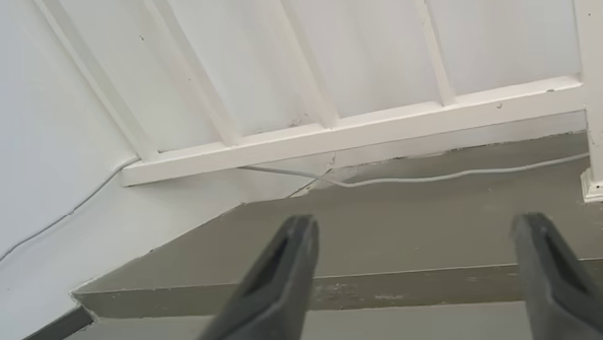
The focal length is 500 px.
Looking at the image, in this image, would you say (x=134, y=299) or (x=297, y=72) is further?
(x=134, y=299)

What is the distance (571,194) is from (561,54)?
27.4cm

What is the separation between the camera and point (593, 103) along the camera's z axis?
1.942 ft

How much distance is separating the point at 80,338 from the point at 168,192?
0.333 meters

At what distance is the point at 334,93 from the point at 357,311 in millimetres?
446

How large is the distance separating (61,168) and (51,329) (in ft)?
1.104

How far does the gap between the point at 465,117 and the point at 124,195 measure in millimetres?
676

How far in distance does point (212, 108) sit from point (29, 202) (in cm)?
39.3

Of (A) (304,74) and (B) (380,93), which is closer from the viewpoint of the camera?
(A) (304,74)

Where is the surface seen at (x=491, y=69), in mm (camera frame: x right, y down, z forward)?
(346, -185, 870)

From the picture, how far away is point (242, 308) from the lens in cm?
8.6

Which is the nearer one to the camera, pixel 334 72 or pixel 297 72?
pixel 297 72

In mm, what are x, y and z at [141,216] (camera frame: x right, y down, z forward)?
(-309, 94, 1052)

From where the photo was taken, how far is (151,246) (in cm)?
108.1

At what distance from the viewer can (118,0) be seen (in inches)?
35.86

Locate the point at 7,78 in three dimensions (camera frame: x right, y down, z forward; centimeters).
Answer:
(-46.7, -14.6, 89.9)

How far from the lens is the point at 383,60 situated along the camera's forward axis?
0.943 metres

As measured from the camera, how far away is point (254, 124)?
111.7 centimetres

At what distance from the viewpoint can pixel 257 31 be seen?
1008mm

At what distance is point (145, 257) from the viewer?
1.070 m

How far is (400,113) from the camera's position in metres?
0.723
